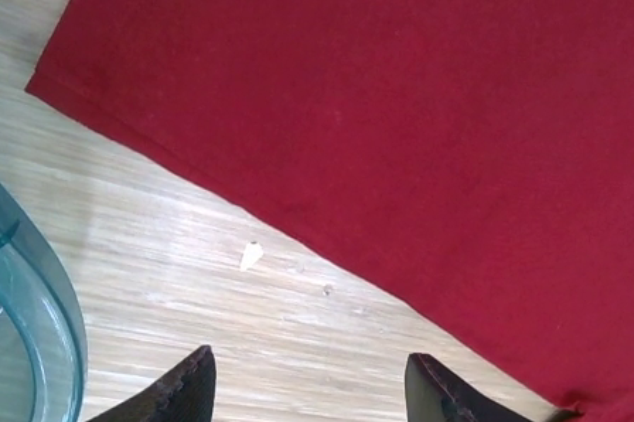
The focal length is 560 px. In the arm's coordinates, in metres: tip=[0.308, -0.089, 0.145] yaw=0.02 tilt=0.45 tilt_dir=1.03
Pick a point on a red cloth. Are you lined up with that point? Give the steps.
Red cloth: pixel (525, 139)
Spot straight below the gripper: (247, 201)
Offset right in the image ≈ 0.142 m
Offset up in the image ≈ 0.022 m
Image right, in the arm's axes = (cos(yaw), sin(yaw)) = (cos(0.02), sin(0.02)) = (1.000, 0.020)
Image up, in the arm's axes = (-sin(yaw), cos(yaw)) = (-0.020, 1.000)
Move = offset right × image right + offset up × image up = 0.142 × (1.000, 0.020) + 0.022 × (-0.020, 1.000) = (0.142, 0.025) m
Target = tip + move = (0.308, -0.089) + (0.142, 0.025) = (0.450, -0.064) m
Length of the move = √(0.142² + 0.025²) = 0.144 m
Lined up (within 0.02 m)? 0.144 ≥ 0.02, so no
